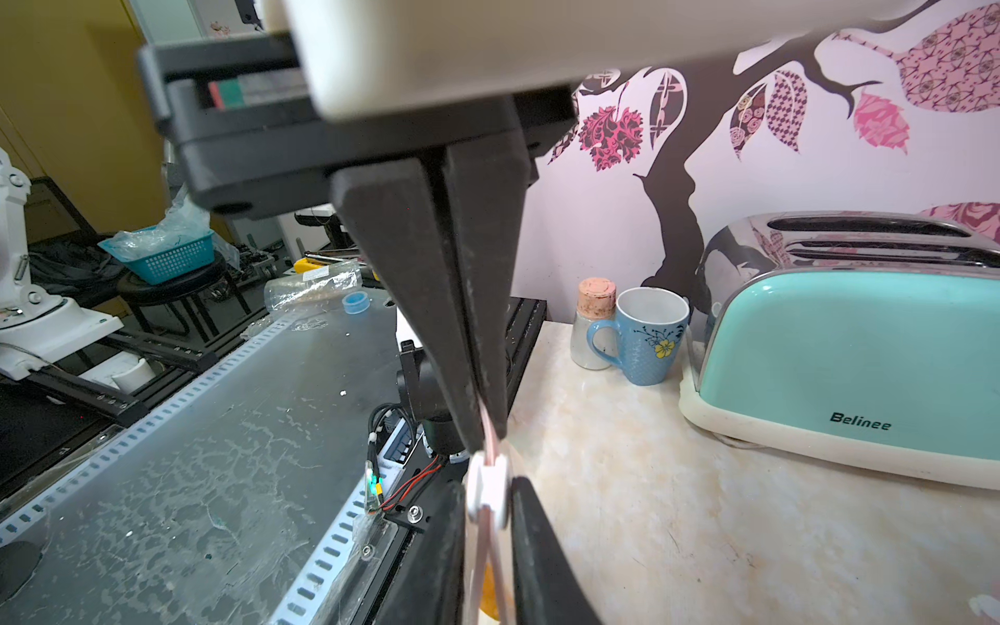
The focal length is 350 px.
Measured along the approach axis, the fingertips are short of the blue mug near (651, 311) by 336 millimetres.
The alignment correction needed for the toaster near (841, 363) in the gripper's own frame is 312 millimetres right and 97 millimetres down.
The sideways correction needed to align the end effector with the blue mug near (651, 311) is 207 millimetres right.
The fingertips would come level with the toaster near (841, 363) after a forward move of 194 millimetres.
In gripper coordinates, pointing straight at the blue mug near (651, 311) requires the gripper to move down.
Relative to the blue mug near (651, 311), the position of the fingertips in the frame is lower.
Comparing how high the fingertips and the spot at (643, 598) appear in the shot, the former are higher.
